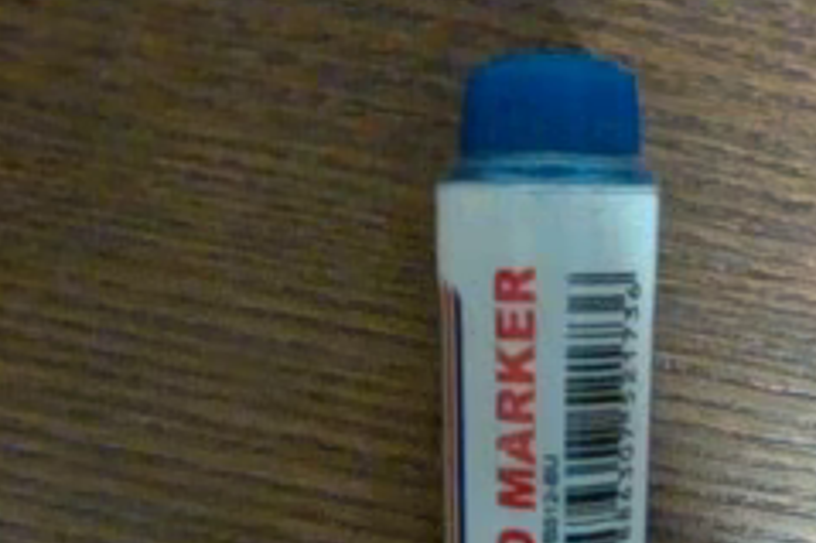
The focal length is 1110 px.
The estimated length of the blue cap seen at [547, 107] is 0.5 inches.
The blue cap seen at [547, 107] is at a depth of 2.9 inches.
